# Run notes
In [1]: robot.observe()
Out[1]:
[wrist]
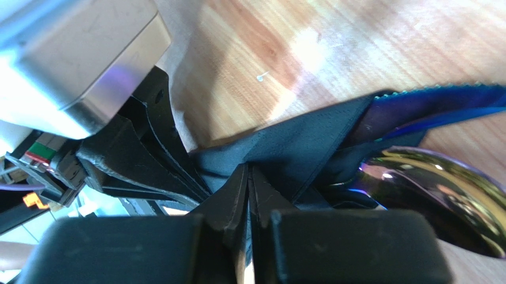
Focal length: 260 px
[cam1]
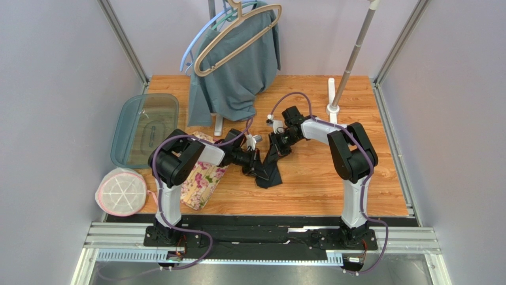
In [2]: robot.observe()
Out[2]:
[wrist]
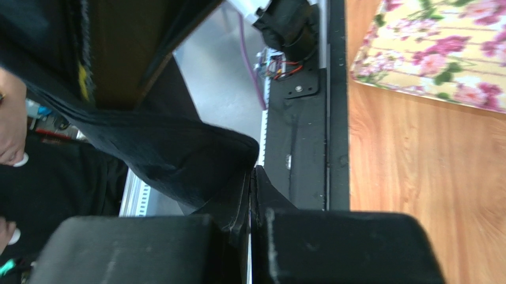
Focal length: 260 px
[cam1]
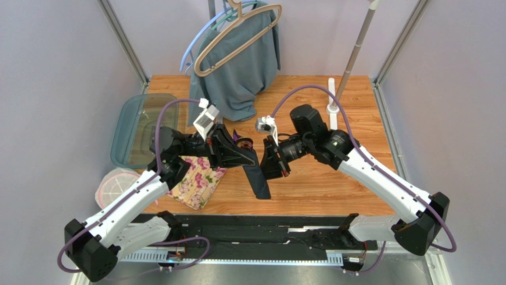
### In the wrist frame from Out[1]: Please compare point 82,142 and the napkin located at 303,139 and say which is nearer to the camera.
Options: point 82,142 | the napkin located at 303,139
point 82,142

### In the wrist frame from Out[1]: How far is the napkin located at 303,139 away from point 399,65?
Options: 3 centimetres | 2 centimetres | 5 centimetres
5 centimetres

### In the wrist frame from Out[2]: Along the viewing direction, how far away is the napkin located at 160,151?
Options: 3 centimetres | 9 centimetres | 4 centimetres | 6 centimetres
9 centimetres

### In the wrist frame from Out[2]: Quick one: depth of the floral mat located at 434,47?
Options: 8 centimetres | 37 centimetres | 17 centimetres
37 centimetres

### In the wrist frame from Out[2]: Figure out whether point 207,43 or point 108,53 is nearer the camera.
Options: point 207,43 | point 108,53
point 108,53

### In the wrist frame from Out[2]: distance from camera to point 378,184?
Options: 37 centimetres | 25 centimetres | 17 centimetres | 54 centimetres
37 centimetres

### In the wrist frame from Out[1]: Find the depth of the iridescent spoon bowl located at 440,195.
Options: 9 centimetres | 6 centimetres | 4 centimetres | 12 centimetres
9 centimetres

